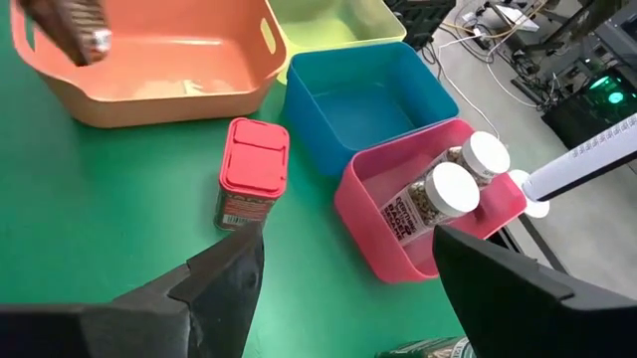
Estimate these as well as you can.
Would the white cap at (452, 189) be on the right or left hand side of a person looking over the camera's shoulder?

right

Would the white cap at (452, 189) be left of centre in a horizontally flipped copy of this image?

yes

